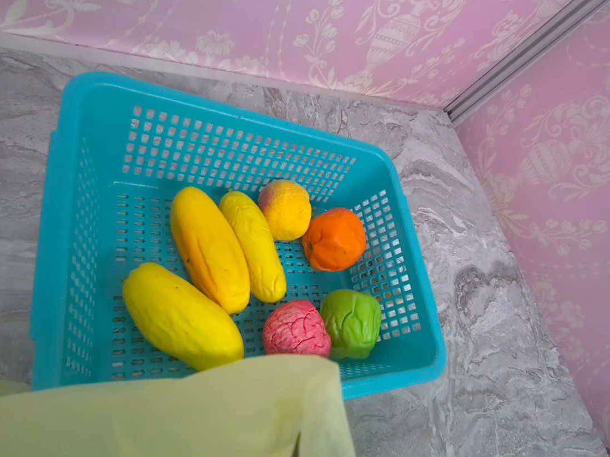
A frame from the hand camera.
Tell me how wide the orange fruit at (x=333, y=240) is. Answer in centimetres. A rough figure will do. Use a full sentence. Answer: The orange fruit at (x=333, y=240) is approximately 7 centimetres in width.
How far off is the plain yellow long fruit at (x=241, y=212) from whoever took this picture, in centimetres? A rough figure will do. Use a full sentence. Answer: From where the picture was taken, the plain yellow long fruit at (x=241, y=212) is about 40 centimetres away.
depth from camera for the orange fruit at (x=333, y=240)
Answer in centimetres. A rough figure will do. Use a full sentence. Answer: From the viewpoint of this photo, the orange fruit at (x=333, y=240) is 43 centimetres away.
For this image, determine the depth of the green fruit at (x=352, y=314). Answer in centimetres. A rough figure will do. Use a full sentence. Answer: The camera sees the green fruit at (x=352, y=314) at a depth of 40 centimetres.
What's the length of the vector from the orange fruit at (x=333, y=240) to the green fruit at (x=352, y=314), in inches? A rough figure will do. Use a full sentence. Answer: The 3D distance between the orange fruit at (x=333, y=240) and the green fruit at (x=352, y=314) comes to 3 inches.
